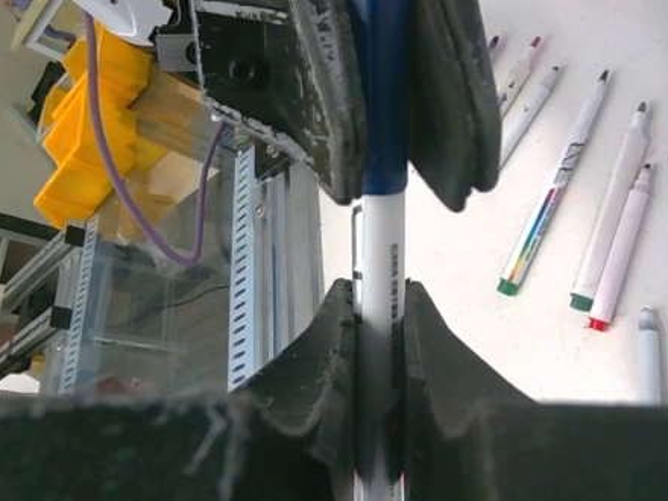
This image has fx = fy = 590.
Measured from the camera, the point at (374, 418) is 0.11 metres away.
The distance between the camera and the point at (131, 3) comes out to 0.44 metres.
Measured in 3D, the distance from the point at (131, 134) to the point at (8, 181) is 2.13 metres.
The camera sees the point at (8, 181) at a depth of 2.65 metres.
By my estimate, the point at (131, 134) is 0.84 metres from the camera.
The point at (225, 88) is at a depth of 0.14 metres.
Measured from the camera, the point at (210, 342) is 0.56 metres away.
